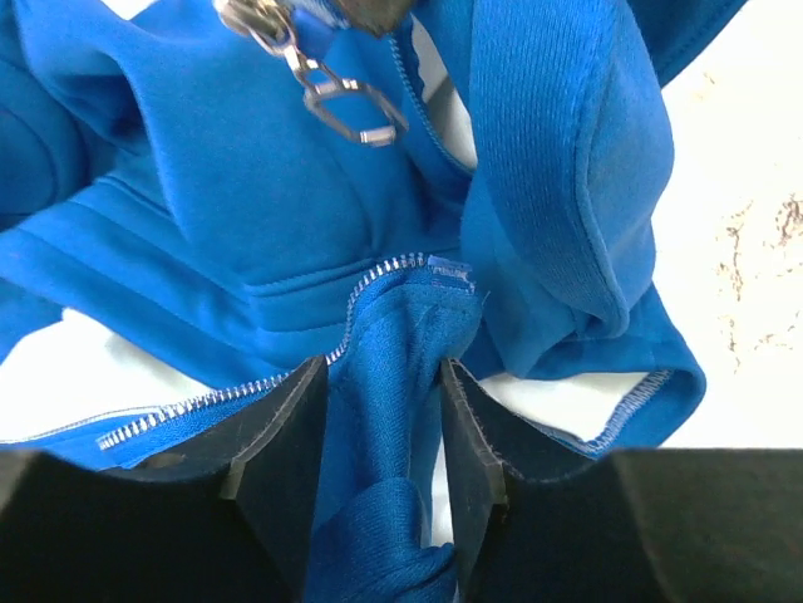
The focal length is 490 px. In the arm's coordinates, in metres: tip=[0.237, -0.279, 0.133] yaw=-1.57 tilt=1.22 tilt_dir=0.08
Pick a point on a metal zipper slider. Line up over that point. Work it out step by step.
Metal zipper slider: at (264, 19)
Where the gripper would land: (383, 369)
Gap right in the picture ≈ 0.000 m
Gap up in the picture ≈ 0.046 m
Picture right, in the arm's axes = (cos(yaw), sin(yaw)) = (cos(-1.57), sin(-1.57)) = (0.001, -1.000)
Picture up, in the arm's axes = (-sin(yaw), cos(yaw)) = (1.000, 0.001)
Move = gap right · picture right + gap up · picture up = 0.000 · (0.001, -1.000) + 0.046 · (1.000, 0.001) = (0.046, 0.000) m
New position = tip + move = (0.237, -0.279) + (0.046, 0.000) = (0.283, -0.279) m
Length of the move = √(0.046² + 0.000²) = 0.046 m
Lined up before the move (within 0.02 m)? 0.046 ≥ 0.02, so no
